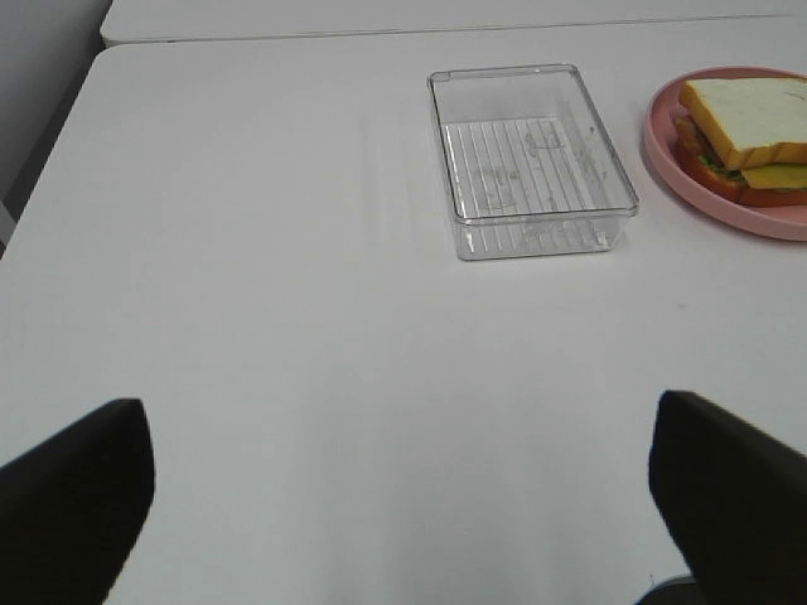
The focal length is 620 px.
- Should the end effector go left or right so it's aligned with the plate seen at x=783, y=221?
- right
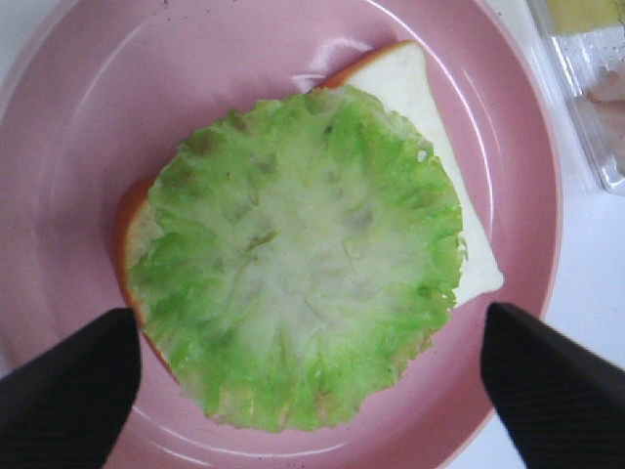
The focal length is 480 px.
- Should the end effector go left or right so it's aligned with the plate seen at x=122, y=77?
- left
